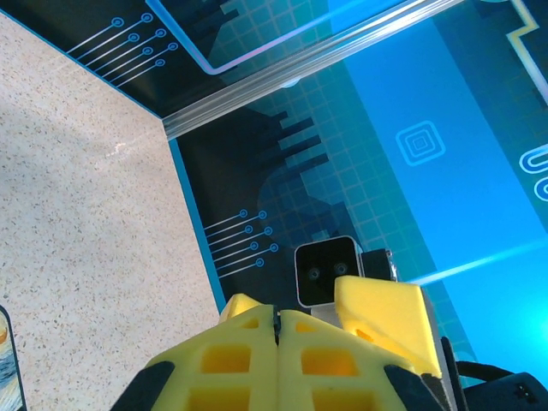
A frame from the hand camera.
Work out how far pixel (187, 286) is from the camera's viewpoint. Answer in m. 0.562m
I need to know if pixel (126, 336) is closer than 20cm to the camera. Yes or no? No
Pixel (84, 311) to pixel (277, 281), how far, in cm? 39.6cm
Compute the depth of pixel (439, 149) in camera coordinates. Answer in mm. 636mm
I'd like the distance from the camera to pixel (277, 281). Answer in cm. 68.1cm
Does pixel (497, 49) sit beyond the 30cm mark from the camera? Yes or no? Yes
